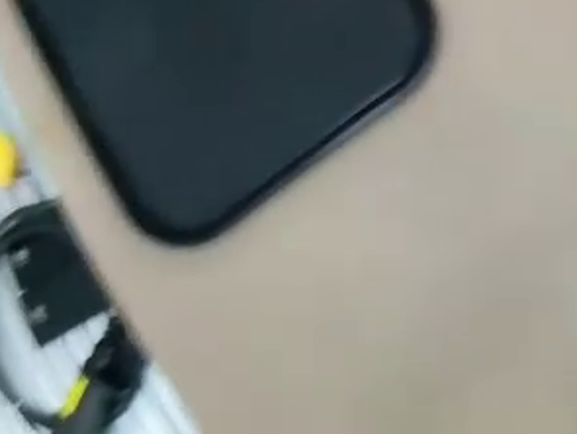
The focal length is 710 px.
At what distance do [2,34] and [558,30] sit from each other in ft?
1.483

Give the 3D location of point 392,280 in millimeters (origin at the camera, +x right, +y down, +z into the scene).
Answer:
(68, 42, 467)

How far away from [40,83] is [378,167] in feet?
0.951

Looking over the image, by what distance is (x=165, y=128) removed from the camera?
521 mm

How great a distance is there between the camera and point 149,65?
0.531 meters

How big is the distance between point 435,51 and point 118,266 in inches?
10.93

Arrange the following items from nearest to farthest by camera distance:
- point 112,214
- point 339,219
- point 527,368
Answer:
1. point 527,368
2. point 339,219
3. point 112,214

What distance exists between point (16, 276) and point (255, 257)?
13.65 inches

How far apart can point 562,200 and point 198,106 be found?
264 millimetres

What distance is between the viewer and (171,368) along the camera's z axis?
510mm

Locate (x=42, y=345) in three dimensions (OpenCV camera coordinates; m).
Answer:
(-0.257, 0.124, 0.697)

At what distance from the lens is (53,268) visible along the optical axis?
0.701m

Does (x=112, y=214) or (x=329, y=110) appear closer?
(x=329, y=110)

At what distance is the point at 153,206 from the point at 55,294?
0.242 m

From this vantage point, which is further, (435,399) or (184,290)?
(184,290)

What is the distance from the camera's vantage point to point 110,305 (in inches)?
26.62

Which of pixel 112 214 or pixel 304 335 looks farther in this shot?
pixel 112 214

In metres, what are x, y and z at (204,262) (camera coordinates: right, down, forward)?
(-0.061, 0.032, 0.508)

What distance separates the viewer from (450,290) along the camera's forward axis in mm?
454

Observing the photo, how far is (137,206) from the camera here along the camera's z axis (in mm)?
518

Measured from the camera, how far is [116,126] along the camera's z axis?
0.534 meters

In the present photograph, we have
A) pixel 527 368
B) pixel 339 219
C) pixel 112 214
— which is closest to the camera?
pixel 527 368

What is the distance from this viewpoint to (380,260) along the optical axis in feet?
1.543
